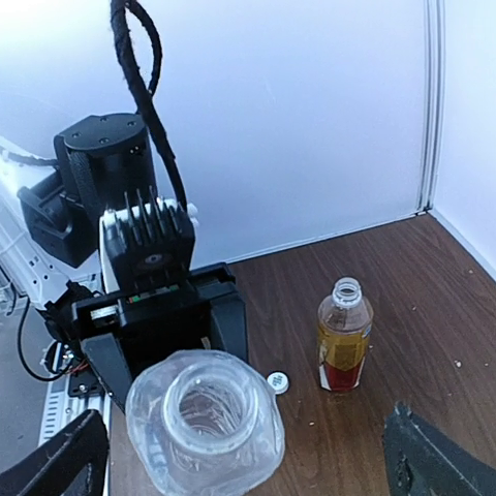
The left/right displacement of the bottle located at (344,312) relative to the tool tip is 11.0 cm to the right.
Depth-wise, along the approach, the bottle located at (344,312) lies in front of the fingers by 24.3 cm.
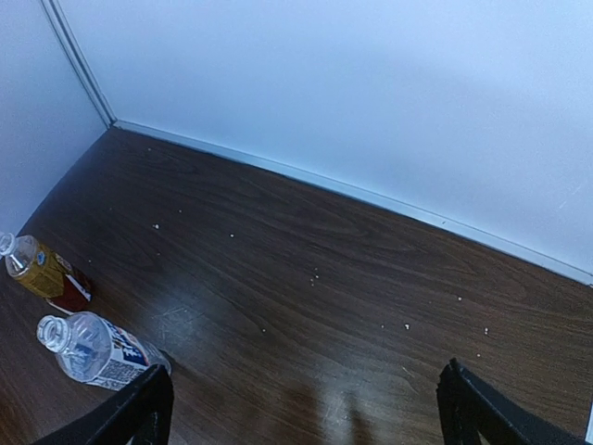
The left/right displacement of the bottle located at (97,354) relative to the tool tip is 18.8 cm to the left.
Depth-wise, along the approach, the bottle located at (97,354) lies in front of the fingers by 9.7 cm.
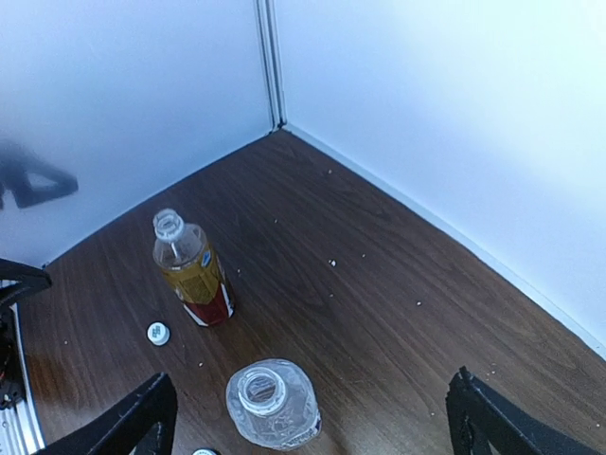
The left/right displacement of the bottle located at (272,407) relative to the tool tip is 2.5 cm to the left.
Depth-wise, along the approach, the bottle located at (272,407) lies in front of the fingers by 5.8 cm.
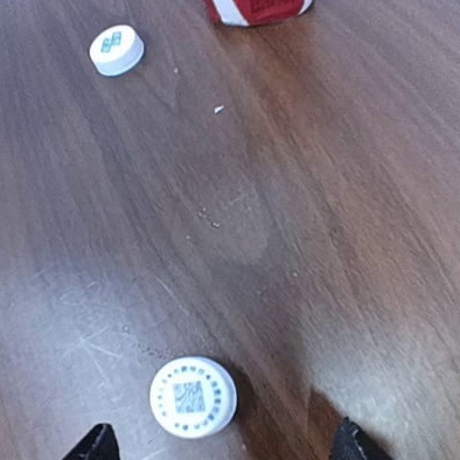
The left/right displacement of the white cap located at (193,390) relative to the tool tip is 1.1 cm to the left.
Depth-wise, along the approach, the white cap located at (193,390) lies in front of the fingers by 3.6 cm.
